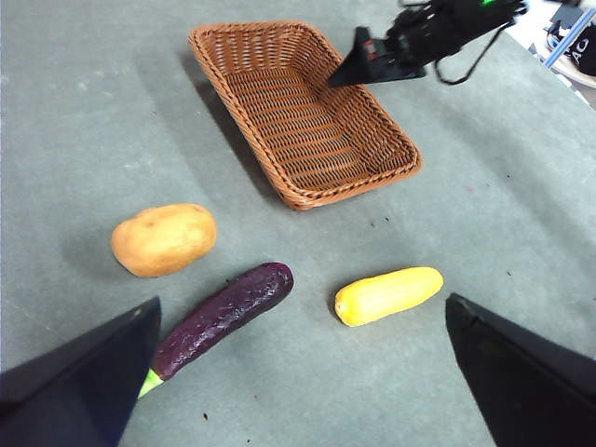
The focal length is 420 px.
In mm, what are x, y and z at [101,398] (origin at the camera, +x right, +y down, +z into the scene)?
(-47, 40, 98)

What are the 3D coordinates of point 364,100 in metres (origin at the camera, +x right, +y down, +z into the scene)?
(0.077, -0.162, 0.550)

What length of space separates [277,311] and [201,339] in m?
0.088

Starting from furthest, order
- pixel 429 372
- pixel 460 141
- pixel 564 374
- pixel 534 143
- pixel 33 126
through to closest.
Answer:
1. pixel 534 143
2. pixel 460 141
3. pixel 33 126
4. pixel 429 372
5. pixel 564 374

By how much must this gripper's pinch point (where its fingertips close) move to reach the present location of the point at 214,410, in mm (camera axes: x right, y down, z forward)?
(-73, 124, 211)

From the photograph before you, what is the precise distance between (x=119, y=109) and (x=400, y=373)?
426 millimetres

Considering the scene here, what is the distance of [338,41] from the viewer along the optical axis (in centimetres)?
72.5

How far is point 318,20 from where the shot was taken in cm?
74.5

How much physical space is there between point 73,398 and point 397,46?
477mm

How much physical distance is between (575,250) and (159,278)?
54.5 cm

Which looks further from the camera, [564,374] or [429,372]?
[429,372]

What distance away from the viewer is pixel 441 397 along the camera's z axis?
1.332 feet

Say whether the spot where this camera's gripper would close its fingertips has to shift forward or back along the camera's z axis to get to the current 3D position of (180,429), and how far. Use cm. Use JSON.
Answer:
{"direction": "forward", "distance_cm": 19.6}

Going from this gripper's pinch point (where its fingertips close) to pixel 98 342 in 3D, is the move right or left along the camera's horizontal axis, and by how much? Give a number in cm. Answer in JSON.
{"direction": "left", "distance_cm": 4.8}

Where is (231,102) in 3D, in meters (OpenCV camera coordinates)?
(-0.082, -0.135, 0.469)

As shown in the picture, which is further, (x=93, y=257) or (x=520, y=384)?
(x=93, y=257)

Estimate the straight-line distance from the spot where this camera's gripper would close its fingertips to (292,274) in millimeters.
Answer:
306

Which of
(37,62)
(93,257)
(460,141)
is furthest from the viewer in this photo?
(460,141)

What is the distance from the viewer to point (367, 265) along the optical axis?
471 millimetres

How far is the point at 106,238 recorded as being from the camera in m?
0.402

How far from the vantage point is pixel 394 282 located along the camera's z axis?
422mm

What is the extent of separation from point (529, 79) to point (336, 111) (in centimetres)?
49.5

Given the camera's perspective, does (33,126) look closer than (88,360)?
No

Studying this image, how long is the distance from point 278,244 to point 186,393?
6.81 inches

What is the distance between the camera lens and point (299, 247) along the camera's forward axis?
1.507 feet

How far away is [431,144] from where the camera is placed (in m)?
0.632

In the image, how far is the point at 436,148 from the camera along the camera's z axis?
62.9 cm
